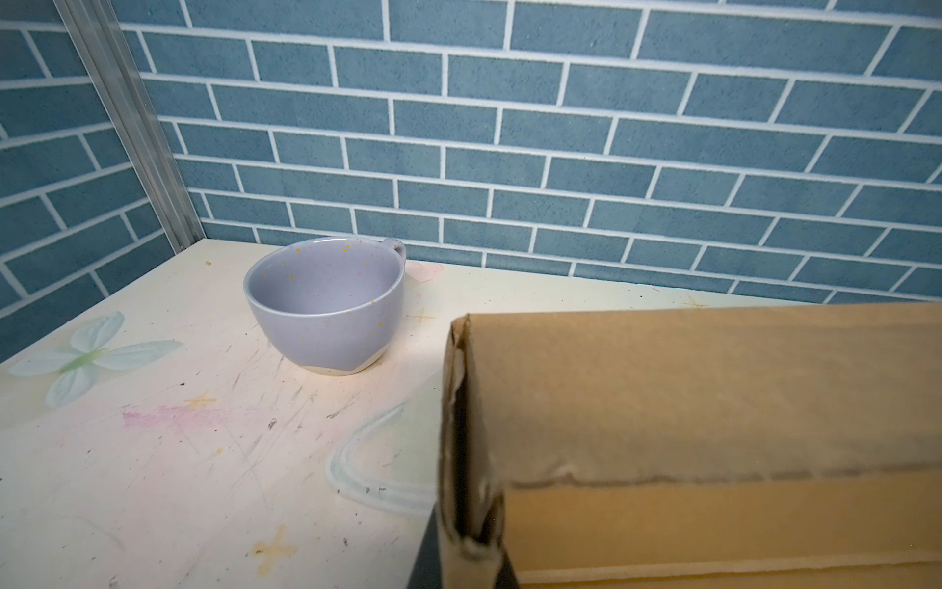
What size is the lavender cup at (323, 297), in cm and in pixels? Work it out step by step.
Real size ≈ 12.3 cm
Opposite edges: (321, 373), (325, 237)
Apparent size = √((325 − 321)² + (373 − 237)²) = 136 px
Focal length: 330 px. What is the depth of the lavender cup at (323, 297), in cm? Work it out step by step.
Distance = focal length × real size ÷ apparent size = 330 × 12.3 ÷ 136 = 29.8 cm
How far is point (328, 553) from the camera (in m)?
0.19
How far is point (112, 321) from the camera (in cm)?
32.7
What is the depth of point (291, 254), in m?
0.30
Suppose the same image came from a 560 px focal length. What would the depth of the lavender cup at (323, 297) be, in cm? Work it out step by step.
Distance = focal length × real size ÷ apparent size = 560 × 12.3 ÷ 136 = 50.6 cm
